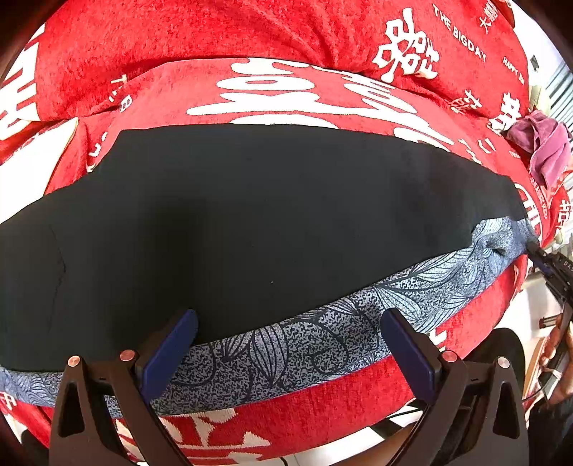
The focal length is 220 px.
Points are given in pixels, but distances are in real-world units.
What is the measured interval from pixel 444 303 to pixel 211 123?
26.5 centimetres

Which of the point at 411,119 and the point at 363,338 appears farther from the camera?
the point at 411,119

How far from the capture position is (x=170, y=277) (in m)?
0.108

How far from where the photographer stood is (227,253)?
11.6 centimetres

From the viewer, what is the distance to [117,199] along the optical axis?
11.6 cm

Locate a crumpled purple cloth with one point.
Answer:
(544, 143)

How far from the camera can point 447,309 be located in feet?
0.444

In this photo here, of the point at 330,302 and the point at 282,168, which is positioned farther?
the point at 282,168

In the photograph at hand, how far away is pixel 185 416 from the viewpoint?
10.5cm

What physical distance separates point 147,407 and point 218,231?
9.6 cm

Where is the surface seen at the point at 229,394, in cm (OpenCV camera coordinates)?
(-3.1, 7.9, 9.5)

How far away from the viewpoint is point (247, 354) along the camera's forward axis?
0.332 ft

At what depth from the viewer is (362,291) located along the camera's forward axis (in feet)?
0.389

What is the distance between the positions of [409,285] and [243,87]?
0.975ft

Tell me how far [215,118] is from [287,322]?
20.5 cm

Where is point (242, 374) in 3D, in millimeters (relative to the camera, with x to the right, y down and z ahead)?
(-23, 67, 98)

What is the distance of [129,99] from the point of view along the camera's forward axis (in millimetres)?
242

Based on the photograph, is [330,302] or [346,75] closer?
[330,302]
